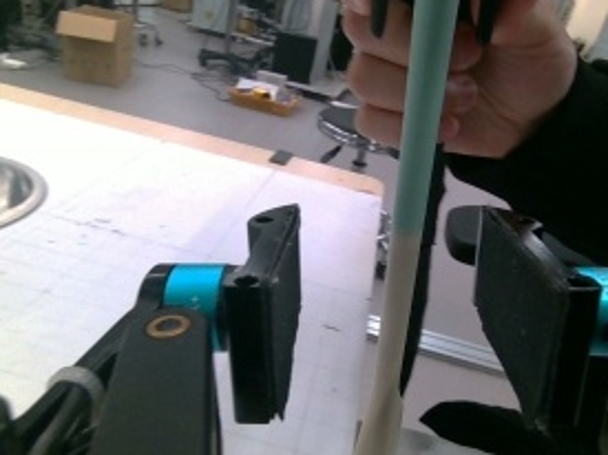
Question: Does the point at (571, 332) or the point at (343, 343) sit farther from the camera? Return JSON.
Answer: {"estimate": "point at (343, 343)"}

Question: For this image, is the point at (547, 369) less than 5 centimetres away from the camera? Return JSON.
Answer: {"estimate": false}

Question: Under 10 centimetres from the camera, the point at (578, 316)? Return JSON.
Answer: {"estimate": true}

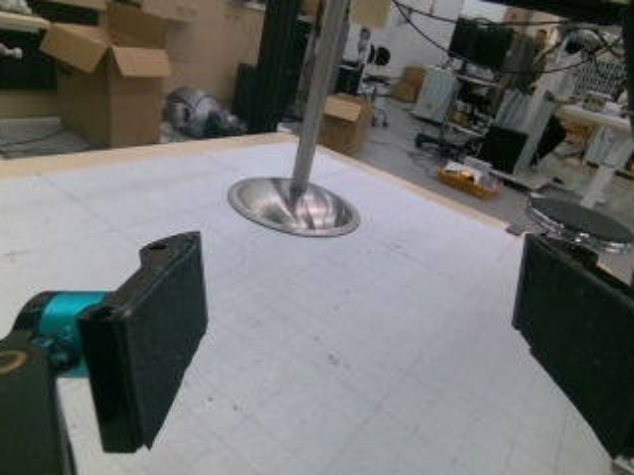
Question: Does the point at (403, 99) or the point at (113, 299) sit farther from the camera? Return JSON.
Answer: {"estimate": "point at (403, 99)"}

Question: For this image, is the point at (428, 280) less than 90 centimetres away from the camera? Return JSON.
Answer: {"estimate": true}

Question: Under 300 centimetres from the camera, the point at (107, 72)? Return JSON.
Answer: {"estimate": true}

